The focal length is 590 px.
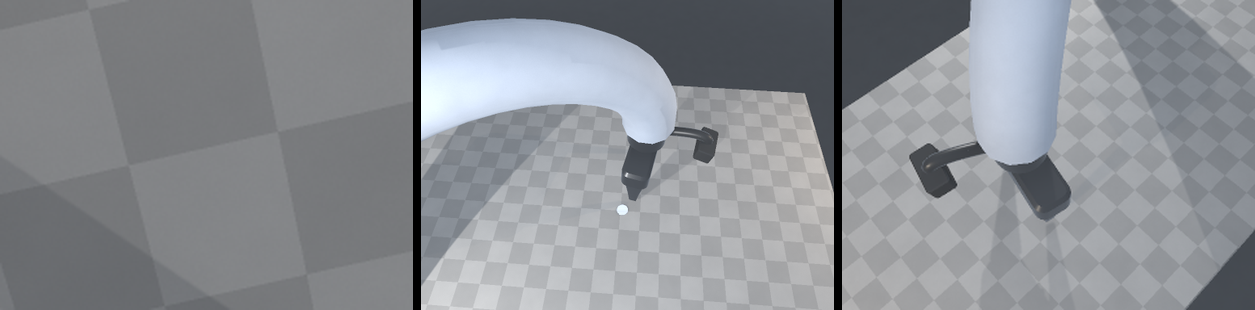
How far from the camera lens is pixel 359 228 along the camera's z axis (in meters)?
0.137

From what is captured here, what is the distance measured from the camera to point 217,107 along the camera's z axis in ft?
0.438

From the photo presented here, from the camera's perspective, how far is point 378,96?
0.438ft

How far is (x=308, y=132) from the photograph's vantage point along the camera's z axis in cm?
13.4

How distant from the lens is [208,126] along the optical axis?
0.134 m
